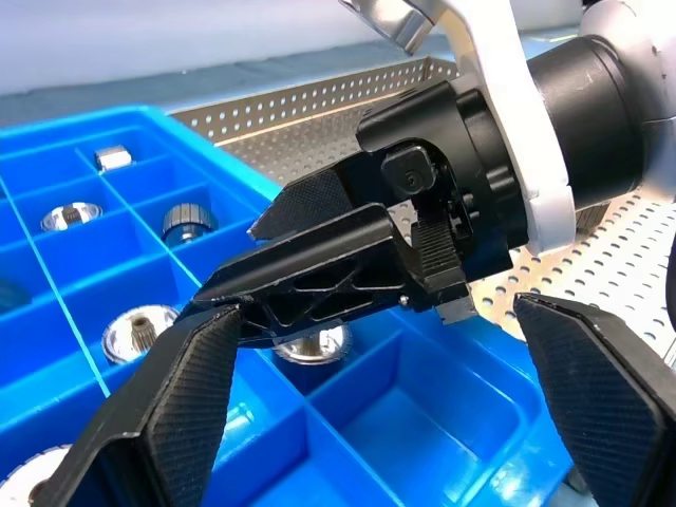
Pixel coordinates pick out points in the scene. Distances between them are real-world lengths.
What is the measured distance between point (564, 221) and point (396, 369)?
0.11m

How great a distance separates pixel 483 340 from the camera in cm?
15.3

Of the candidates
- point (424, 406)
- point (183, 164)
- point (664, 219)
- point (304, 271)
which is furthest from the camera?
point (664, 219)

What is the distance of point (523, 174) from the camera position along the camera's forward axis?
0.10m

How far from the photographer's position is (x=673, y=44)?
0.320ft

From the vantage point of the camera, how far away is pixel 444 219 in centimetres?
12.6

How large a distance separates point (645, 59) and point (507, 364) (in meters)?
0.10

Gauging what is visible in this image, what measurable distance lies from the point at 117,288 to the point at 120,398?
6.12 inches

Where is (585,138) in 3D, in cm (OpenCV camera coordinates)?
(6.6, -3.2, 11.0)

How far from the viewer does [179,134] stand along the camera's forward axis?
0.28m

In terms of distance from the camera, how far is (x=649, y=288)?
0.32 meters

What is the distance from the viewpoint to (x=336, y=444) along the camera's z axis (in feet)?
0.48

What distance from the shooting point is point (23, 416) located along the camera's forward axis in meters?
0.15

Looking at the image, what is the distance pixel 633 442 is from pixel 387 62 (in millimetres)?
680

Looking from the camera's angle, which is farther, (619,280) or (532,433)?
(619,280)

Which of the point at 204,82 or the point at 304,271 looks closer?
the point at 304,271

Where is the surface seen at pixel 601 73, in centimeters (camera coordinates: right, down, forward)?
(7.0, -4.9, 10.8)

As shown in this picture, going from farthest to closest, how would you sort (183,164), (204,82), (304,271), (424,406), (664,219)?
(204,82) > (664,219) > (183,164) > (424,406) > (304,271)

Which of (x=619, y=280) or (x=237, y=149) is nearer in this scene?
(x=619, y=280)

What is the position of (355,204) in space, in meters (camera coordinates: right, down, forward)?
(0.007, -0.020, 0.156)

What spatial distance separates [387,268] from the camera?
0.344ft

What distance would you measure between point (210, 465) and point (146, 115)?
0.29 metres
